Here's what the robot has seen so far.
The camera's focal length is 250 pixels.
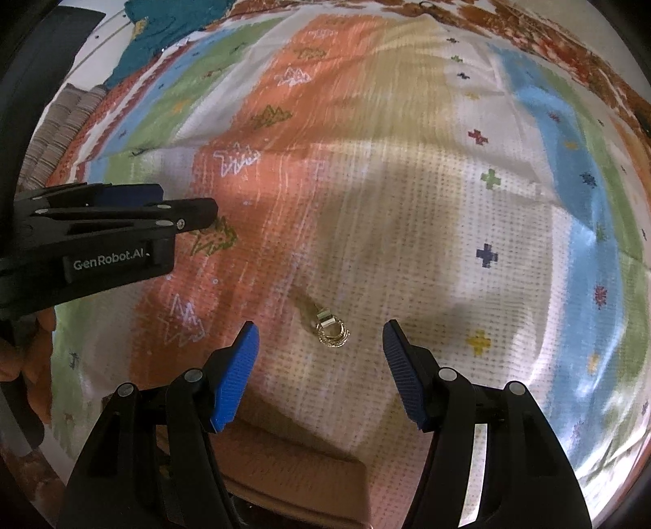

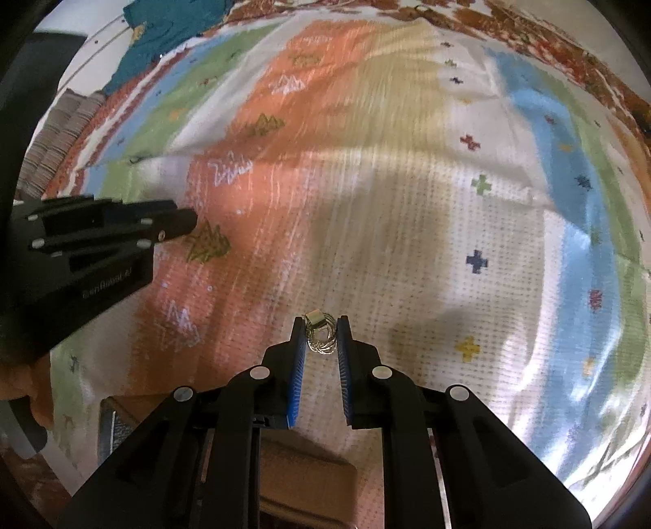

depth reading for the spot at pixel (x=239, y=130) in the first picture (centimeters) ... 19.9
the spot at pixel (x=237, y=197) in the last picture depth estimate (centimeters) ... 17.9
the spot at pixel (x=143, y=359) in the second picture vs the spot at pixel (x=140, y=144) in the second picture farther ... spot at pixel (x=140, y=144) in the second picture
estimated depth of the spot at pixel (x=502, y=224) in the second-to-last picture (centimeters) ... 13.7
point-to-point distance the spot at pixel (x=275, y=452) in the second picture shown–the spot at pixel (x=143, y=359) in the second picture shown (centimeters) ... 11.8
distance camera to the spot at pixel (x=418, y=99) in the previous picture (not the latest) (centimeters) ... 18.1
